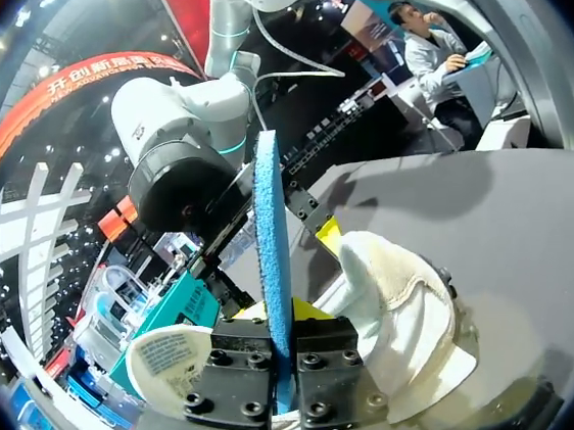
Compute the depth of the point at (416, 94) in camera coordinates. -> about 1197 millimetres
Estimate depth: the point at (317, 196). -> about 714 millimetres
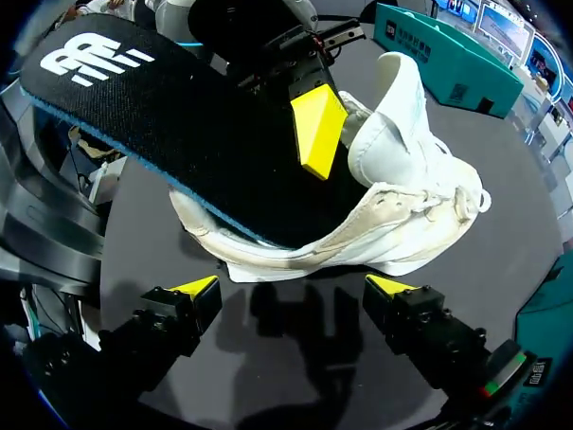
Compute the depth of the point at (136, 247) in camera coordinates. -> about 212 millimetres
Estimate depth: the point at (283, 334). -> about 163 millimetres
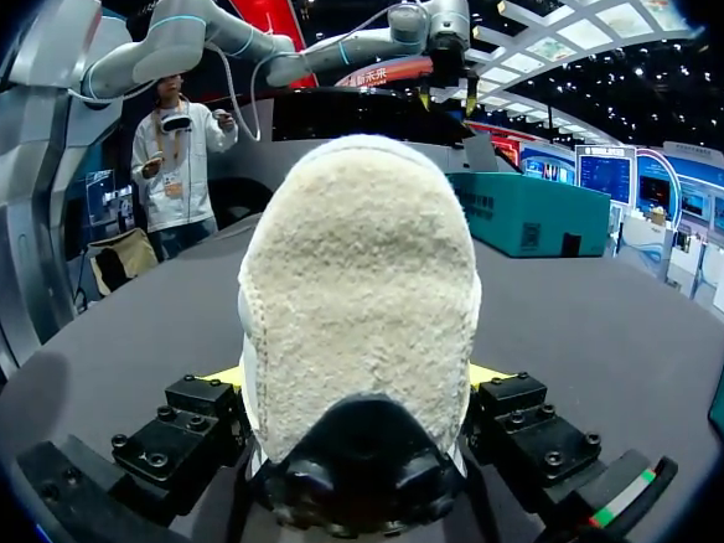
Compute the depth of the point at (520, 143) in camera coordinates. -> about 4985 millimetres
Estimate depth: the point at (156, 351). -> about 159 millimetres
